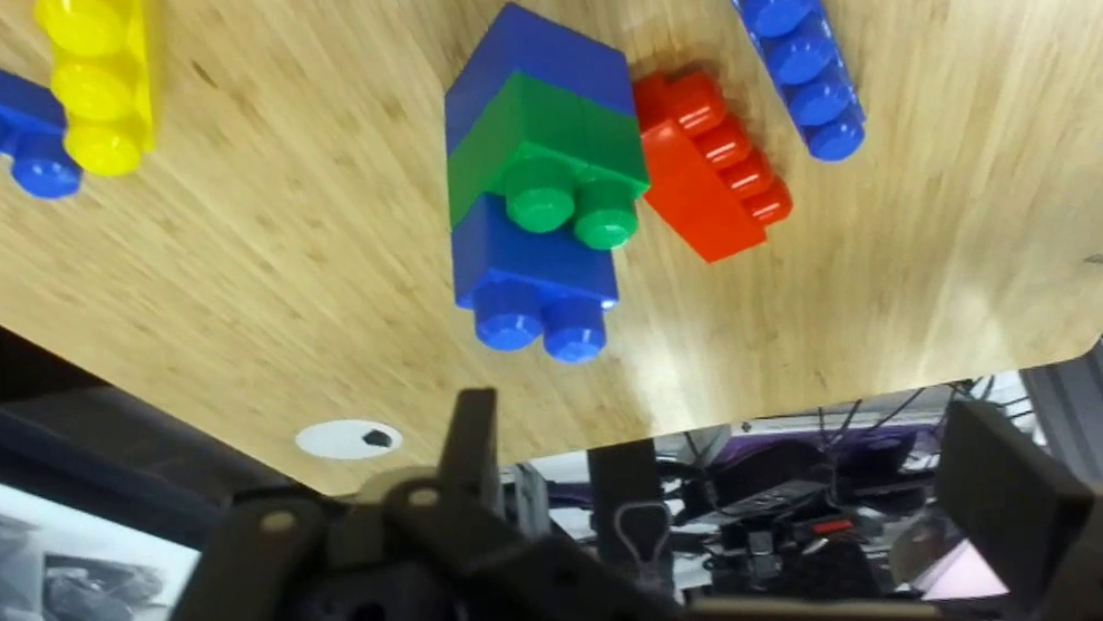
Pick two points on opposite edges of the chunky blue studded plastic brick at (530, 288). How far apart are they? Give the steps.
Physical span ≈ 7.0 cm
Edges: (452, 252), (604, 323)
Span in pixels = √((604 − 452)² + (323 − 252)²) = 168 px
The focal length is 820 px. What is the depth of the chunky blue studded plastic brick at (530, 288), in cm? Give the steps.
Depth = focal length × physical span ÷ span in pixels = 820 × 7.0 ÷ 168 = 34.2 cm
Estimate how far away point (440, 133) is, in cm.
41.0
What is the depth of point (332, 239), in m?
0.48
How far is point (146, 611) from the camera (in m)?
0.98
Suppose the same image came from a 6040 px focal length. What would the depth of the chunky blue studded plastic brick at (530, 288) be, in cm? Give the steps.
Depth = focal length × physical span ÷ span in pixels = 6040 × 7.0 ÷ 168 = 251.7 cm
